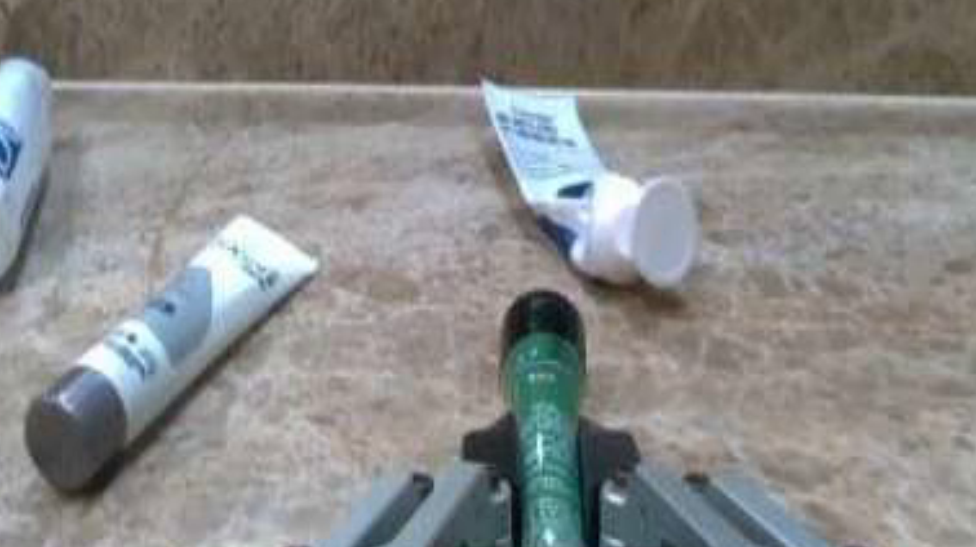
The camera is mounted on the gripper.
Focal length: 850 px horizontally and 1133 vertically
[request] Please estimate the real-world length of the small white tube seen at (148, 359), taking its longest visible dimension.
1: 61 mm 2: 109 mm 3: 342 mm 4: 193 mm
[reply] 2
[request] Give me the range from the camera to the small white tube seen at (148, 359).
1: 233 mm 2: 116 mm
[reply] 1
